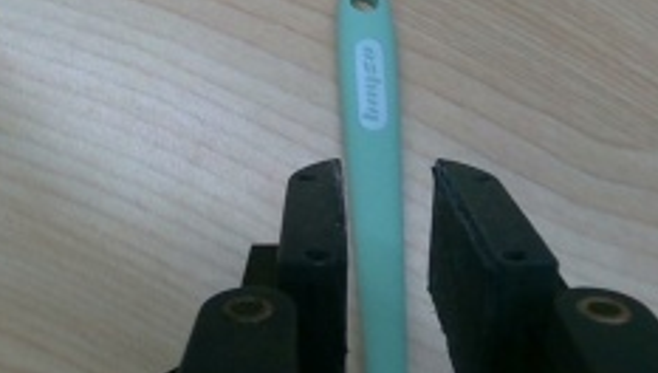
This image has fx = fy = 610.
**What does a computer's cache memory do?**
It keeps frequently used data close at hand so it can be accessed faster.

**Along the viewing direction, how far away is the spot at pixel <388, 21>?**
About 6.5 inches.

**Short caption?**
Mint-green handle on wood-grain surface

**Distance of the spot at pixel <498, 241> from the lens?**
About 3.1 inches.

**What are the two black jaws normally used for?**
They close together to grip and hold objects.

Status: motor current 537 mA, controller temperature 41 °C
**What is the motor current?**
537 mA

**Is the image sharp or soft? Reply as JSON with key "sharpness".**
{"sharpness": "soft"}

